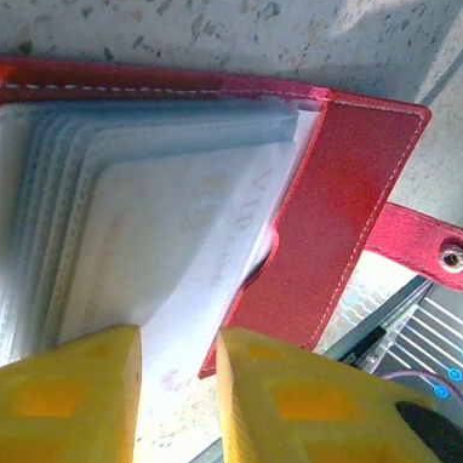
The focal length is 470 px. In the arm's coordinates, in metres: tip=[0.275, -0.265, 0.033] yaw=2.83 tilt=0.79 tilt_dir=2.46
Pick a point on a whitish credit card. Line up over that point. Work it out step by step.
Whitish credit card: pixel (196, 239)
Spot straight below the gripper: (150, 322)
Gap right in the picture: about 0.013 m
Gap up in the picture: about 0.016 m
Picture right, in the arm's axes = (cos(yaw), sin(yaw)) = (cos(2.83), sin(2.83)) = (-0.952, 0.307)
Picture up, in the arm's axes = (-sin(yaw), cos(yaw)) = (-0.307, -0.952)
Move = gap right * picture right + gap up * picture up = 0.013 * (-0.952, 0.307) + 0.016 * (-0.307, -0.952) = (-0.017, -0.011) m
New position = tip + move = (0.275, -0.265) + (-0.017, -0.011) = (0.258, -0.276) m
Length of the move = sqrt((-0.017)^2 + (-0.011)^2) = 0.02025 m
Already lined up (within 0.02 m)? 0.02025 >= 0.02, so no
